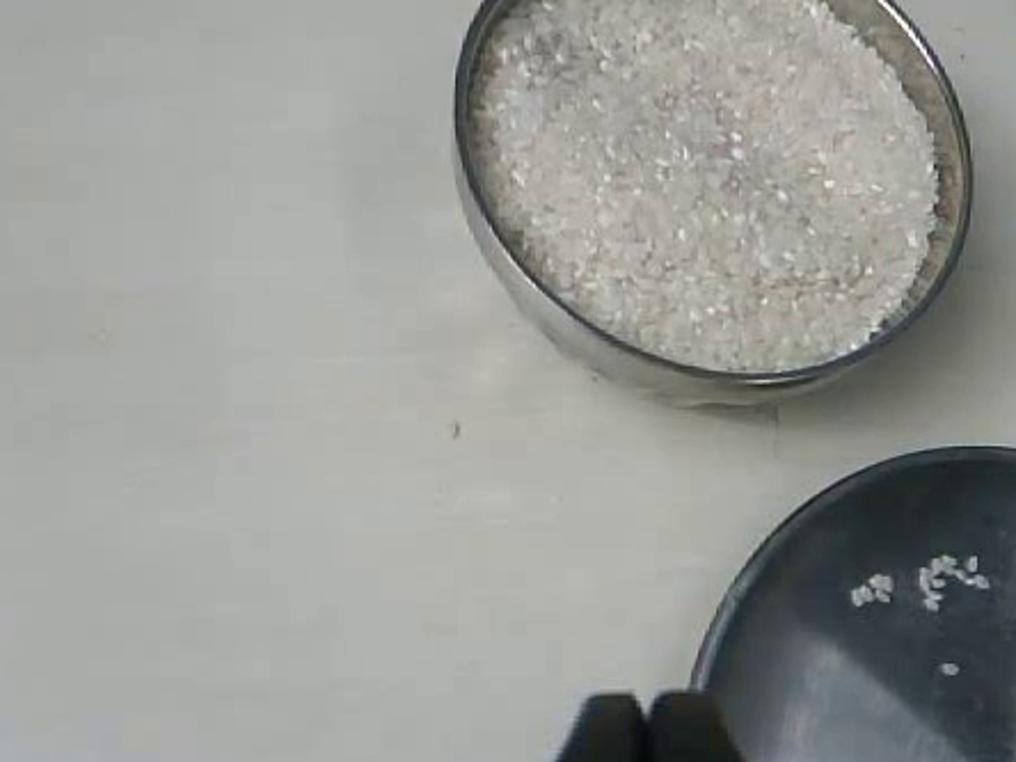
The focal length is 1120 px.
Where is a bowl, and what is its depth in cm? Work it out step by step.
Pixel: (504, 223)
Edge pixels: (463, 193), (969, 193)
Size in the image = 969 - 463 = 506 px
Real size: about 13.5 cm
Depth = focal length * real size / size in the image = 1120 * 13.5 / 506 = 29.9 cm
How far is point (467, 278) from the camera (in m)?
0.332
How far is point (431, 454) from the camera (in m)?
0.315
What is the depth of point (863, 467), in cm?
32.8
